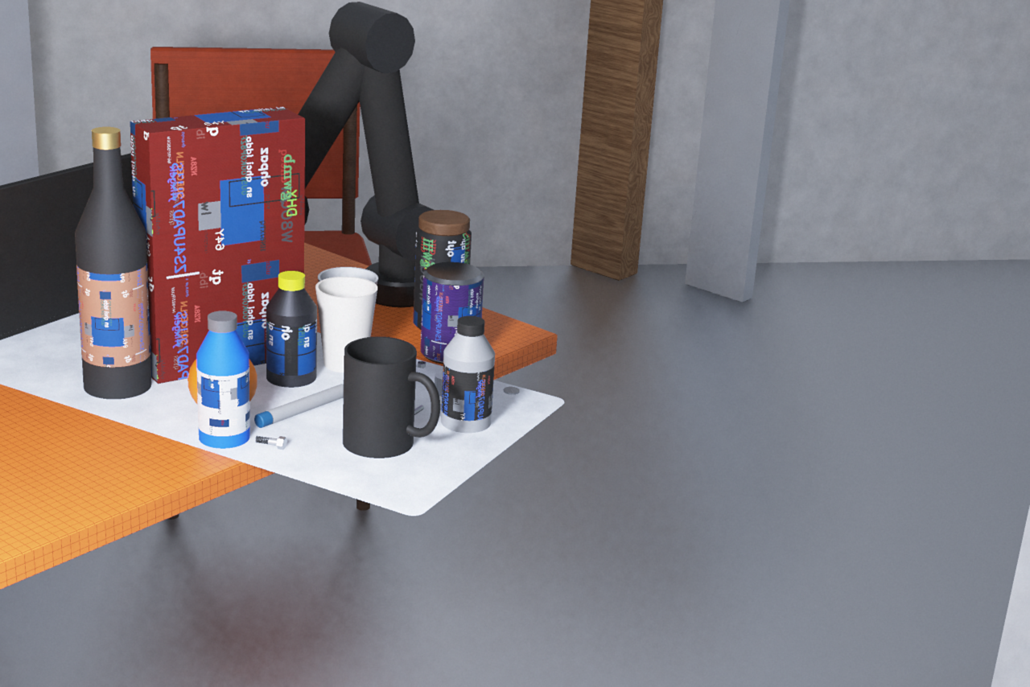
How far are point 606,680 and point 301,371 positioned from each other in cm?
105.7

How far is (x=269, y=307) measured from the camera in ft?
5.729

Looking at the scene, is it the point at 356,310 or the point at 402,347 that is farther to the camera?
the point at 356,310

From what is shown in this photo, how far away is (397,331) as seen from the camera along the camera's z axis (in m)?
1.946

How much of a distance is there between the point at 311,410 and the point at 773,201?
307.6 cm

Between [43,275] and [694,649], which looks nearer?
[43,275]

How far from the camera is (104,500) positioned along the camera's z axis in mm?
1497

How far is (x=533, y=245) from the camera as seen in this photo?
447.6 cm

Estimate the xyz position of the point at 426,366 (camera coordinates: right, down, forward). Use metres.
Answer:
(-0.107, 0.028, 1.849)

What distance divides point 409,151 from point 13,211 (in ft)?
1.640

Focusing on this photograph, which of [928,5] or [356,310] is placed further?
[928,5]

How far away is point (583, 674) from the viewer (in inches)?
102.01

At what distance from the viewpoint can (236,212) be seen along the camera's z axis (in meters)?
1.734

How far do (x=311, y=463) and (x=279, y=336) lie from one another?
210mm

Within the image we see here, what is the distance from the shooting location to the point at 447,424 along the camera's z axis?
1690 millimetres

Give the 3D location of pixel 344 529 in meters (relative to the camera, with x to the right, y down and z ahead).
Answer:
(-0.336, 0.368, 2.998)

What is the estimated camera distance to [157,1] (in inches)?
157.20
